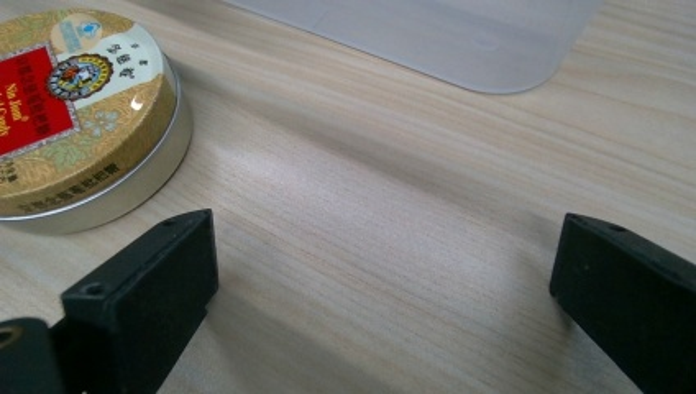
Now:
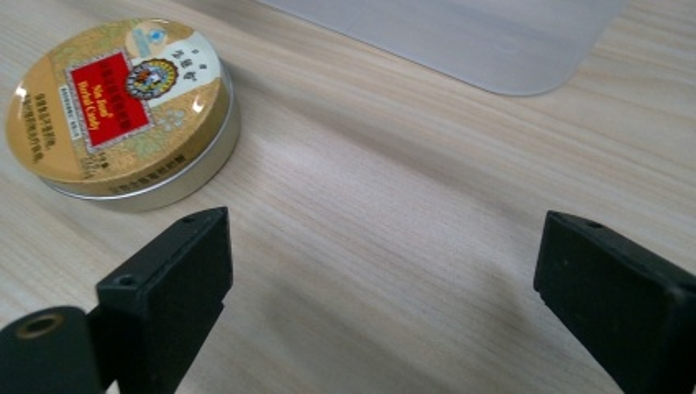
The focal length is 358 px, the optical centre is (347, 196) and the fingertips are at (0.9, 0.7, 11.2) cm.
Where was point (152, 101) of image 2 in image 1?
[79, 102]
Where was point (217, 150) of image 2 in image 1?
[161, 158]
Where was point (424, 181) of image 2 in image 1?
[402, 188]
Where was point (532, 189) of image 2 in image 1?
[522, 193]
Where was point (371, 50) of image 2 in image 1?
[341, 48]
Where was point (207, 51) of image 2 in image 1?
[149, 45]
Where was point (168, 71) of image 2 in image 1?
[101, 67]
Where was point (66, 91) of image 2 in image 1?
out of view
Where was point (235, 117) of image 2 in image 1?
[185, 121]
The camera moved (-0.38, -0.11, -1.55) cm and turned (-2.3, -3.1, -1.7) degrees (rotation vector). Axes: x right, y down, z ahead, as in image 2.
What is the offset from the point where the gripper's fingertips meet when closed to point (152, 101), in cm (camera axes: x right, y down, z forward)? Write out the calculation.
Same point in image 1: (79, 102)
Lens distortion: small
Without the rotation = (79, 102) rotated by (2.3, 3.1, 1.7) degrees = (108, 83)
Parallax in x = 108 - 152 = -44 px
Pixels from centre = 108 - 347 = -239 px
Depth = (focal length × move right - pixels from centre × move ahead) / parallax = (358 × (-0.38) - (-239) × (-1.55)) / (-44) = (-136.04 - 370.45) / (-44) = -506.49 / (-44) = 11.5 cm
Right of the camera = (x - centre x) × depth / focal length = (152 - 347) × 11.5 / 358 = -6.3 cm
Down from the camera = (y - centre y) × depth / focal length = (101 - 196) × 11.5 / 358 = -3.1 cm
From the fingertips = (right, down, depth) - fingertips = (-6.3, -3.1, 11.5) - (0.9, 0.7, 11.2) = (-7.2, -3.8, 0.3) cm
Between the fingers? no
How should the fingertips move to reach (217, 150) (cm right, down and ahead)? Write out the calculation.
Same point in image 1: (161, 158)
Lens distortion: small
Without the rotation = (161, 158) rotated by (2.3, 3.1, 1.7) degrees = (185, 139)
Parallax in x = 185 - 217 = -32 px
Pixels from centre = 185 - 347 = -162 px
Depth = (focal length × move right - pixels from centre × move ahead) / parallax = (358 × (-0.38) - (-162) × (-1.55)) / (-32) = (-136.04 - 251.1) / (-32) = -387.14 / (-32) = 12.1 cm
Right of the camera = (x - centre x) × depth / focal length = (217 - 347) × 12.1 / 358 = -4.4 cm
Down from the camera = (y - centre y) × depth / focal length = (150 - 196) × 12.1 / 358 = -1.6 cm
From the fingertips = (right, down, depth) - fingertips = (-4.4, -1.6, 12.1) - (0.9, 0.7, 11.2) = (-5.3, -2.3, 0.9) cm
Between the fingers? no
